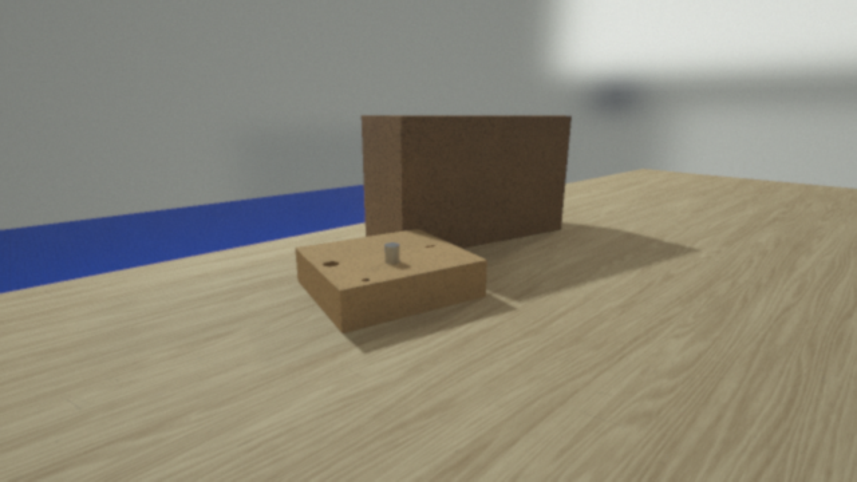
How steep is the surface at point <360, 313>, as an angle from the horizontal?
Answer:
About 90°.
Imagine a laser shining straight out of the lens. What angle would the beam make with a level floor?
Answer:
About 16°.
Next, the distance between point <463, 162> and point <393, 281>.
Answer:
About 21 centimeters.
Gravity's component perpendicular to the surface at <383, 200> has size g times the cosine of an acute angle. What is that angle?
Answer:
About 90°.
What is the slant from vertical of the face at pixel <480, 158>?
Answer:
About 0°.
